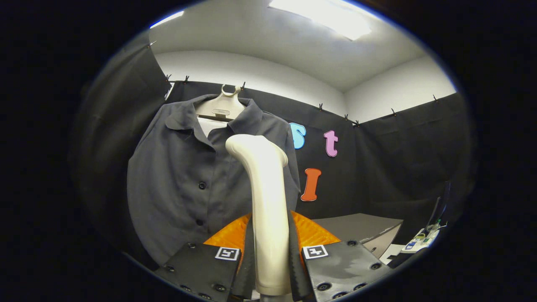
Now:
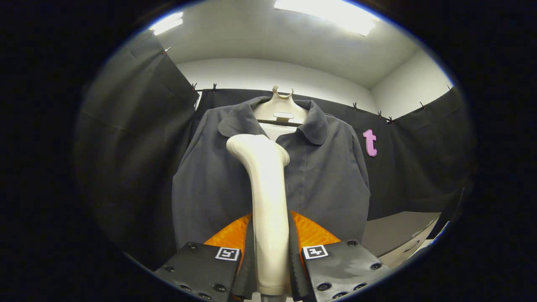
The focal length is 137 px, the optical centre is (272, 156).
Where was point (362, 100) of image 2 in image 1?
[332, 102]
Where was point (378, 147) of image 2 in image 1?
[339, 149]
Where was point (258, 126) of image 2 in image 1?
[196, 120]
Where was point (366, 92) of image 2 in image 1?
[338, 95]
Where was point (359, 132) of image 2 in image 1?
[319, 132]
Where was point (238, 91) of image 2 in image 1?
[208, 85]
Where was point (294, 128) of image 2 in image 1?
[226, 123]
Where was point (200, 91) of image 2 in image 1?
[173, 82]
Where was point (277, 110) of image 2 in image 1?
[217, 107]
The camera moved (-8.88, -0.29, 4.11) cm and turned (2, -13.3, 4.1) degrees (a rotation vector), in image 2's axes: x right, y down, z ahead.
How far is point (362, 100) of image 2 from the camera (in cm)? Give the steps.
Same point in image 1: (332, 102)
Lens distortion: too large to triangulate
Estimated depth ≈ 184.0 cm
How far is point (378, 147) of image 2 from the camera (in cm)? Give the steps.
Same point in image 1: (339, 149)
Lens distortion: too large to triangulate
Estimated depth ≈ 102.3 cm
